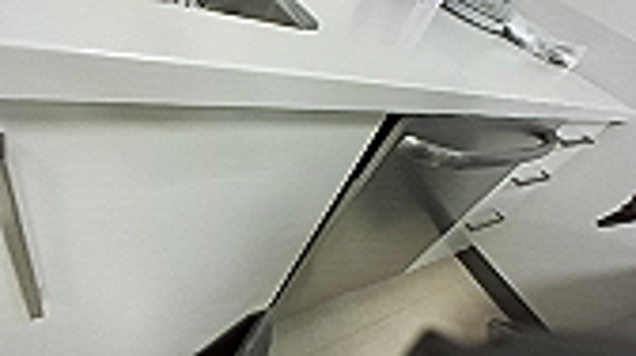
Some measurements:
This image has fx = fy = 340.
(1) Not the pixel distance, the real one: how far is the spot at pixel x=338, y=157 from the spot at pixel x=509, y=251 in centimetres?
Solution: 124.2 centimeters
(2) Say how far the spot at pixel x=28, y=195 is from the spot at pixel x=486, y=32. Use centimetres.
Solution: 111.9 centimeters
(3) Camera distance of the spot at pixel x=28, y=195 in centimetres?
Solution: 30.8 centimeters
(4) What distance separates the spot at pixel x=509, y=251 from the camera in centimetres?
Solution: 142.1 centimeters
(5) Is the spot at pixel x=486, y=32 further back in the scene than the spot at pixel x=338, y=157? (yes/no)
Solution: yes
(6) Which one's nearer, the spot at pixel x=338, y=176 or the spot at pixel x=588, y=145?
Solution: the spot at pixel x=338, y=176
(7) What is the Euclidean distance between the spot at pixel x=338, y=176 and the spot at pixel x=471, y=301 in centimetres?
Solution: 124.6 centimeters
